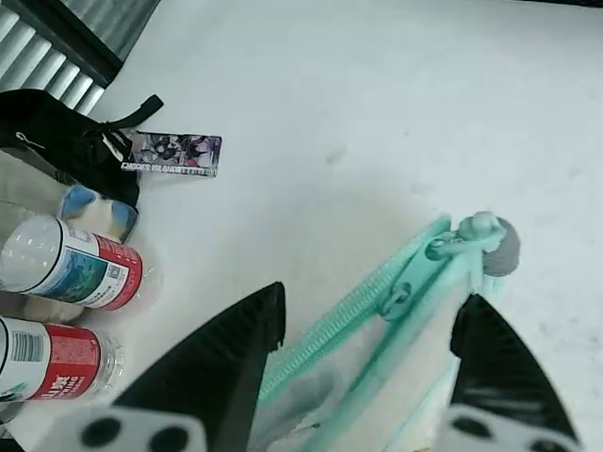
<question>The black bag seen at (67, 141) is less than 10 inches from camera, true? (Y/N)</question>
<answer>N.</answer>
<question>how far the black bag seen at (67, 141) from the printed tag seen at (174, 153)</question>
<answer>Around 4.2 inches.</answer>
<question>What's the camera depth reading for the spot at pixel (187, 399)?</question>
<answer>Around 3.3 inches.</answer>
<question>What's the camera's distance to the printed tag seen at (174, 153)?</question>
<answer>Around 19.1 inches.</answer>
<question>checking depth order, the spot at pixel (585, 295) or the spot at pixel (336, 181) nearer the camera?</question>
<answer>The spot at pixel (585, 295).</answer>
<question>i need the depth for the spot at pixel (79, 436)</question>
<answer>Around 2.8 inches.</answer>
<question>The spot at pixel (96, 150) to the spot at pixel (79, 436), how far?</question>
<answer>Around 17.7 inches.</answer>
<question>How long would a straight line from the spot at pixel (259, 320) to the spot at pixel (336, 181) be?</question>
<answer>Around 12.4 inches.</answer>
